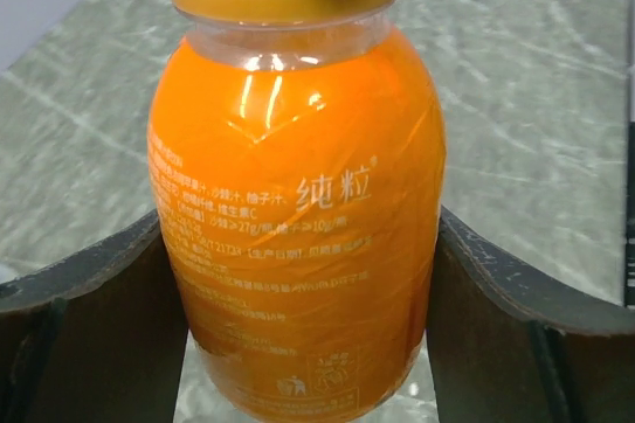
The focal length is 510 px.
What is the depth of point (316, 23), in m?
0.077
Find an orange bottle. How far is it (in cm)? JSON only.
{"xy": [296, 137], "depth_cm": 7.9}
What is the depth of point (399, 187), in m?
0.089
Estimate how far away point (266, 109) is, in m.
0.080
